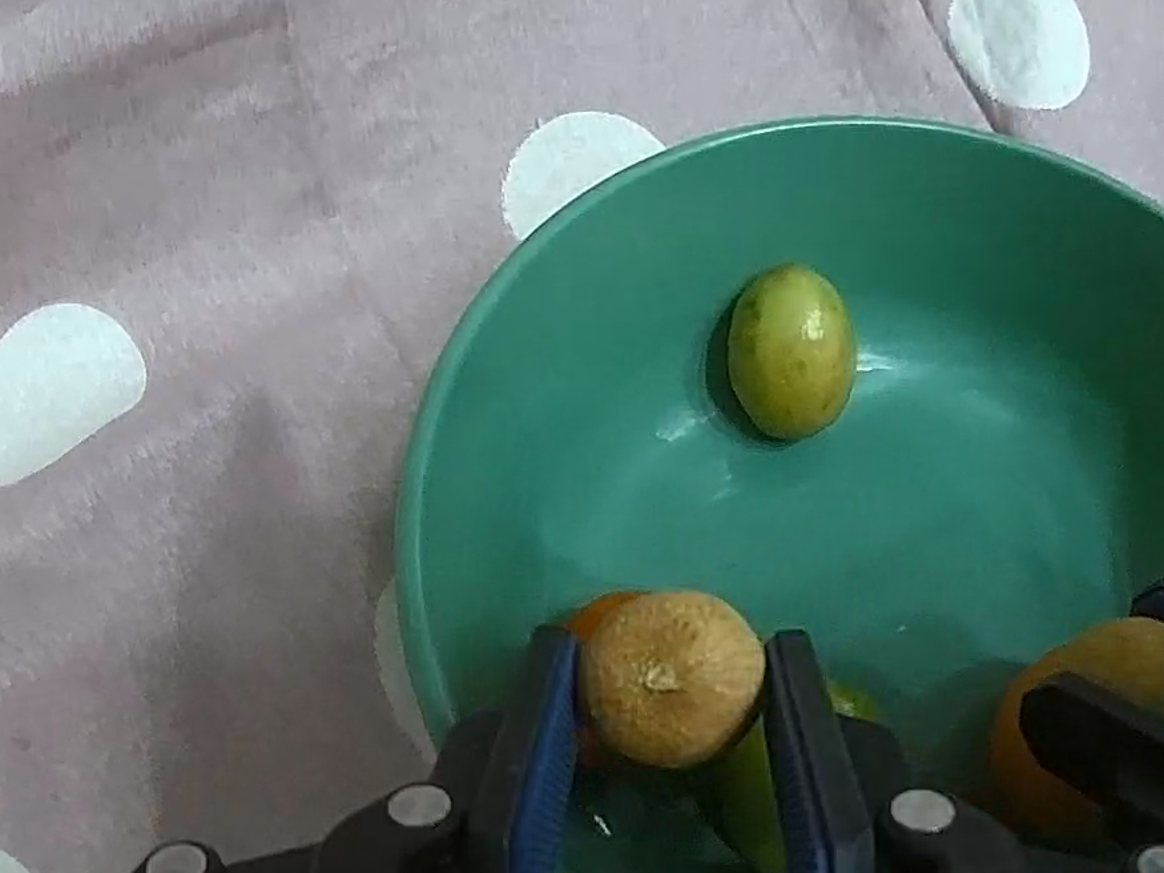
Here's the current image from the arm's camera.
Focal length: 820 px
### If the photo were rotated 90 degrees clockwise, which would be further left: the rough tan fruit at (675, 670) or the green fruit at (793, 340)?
the rough tan fruit

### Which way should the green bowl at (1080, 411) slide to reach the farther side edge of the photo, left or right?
left

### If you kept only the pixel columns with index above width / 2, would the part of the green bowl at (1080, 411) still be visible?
yes

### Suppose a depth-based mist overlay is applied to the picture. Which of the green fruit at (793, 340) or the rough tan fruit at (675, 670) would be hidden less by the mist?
the rough tan fruit

